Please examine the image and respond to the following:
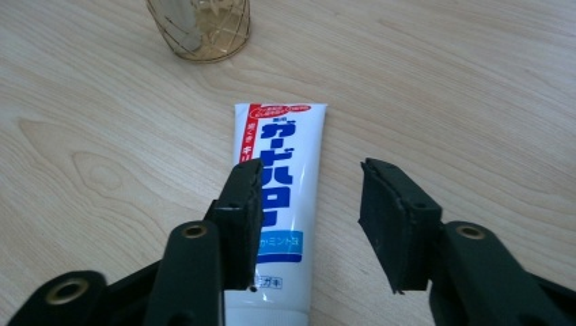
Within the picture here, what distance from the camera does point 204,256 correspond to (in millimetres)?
61

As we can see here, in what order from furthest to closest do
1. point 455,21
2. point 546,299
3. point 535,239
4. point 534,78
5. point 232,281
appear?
point 455,21 → point 534,78 → point 535,239 → point 232,281 → point 546,299

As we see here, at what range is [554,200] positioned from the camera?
169 mm

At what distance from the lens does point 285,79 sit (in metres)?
0.220

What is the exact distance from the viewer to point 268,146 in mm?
166

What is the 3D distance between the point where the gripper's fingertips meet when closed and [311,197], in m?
0.039

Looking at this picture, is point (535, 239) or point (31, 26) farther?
point (31, 26)

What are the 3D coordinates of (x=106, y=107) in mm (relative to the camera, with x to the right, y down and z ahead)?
(-131, -40, 213)

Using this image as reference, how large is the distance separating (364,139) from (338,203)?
0.159ft

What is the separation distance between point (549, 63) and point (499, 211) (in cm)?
13.8

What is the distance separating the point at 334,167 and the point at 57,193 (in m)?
0.172

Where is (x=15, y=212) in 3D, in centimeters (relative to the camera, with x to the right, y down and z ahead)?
(-16.3, 3.0, 17.5)

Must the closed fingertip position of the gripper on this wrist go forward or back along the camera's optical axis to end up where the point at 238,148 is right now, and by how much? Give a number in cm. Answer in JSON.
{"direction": "forward", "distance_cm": 5.8}

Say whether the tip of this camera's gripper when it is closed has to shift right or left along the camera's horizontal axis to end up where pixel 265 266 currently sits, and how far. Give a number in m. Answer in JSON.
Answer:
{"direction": "left", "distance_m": 0.018}

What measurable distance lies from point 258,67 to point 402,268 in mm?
190

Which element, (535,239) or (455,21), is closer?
(535,239)

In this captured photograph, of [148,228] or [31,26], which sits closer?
[148,228]

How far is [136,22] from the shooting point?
25.8 centimetres

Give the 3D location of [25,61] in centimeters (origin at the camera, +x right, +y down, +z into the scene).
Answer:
(-21.3, -8.2, 23.9)

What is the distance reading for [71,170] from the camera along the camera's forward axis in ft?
0.618

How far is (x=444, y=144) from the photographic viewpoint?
18.8cm

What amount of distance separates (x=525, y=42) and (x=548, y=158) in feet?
0.351

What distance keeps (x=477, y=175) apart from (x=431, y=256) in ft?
0.436

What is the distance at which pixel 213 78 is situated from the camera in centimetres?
22.3

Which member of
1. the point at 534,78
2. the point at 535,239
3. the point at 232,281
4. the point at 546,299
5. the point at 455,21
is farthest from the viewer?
the point at 455,21

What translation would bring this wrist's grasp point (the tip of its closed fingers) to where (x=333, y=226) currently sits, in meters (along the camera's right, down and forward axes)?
(0.017, 0.029, 0.053)

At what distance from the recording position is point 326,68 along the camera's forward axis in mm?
224
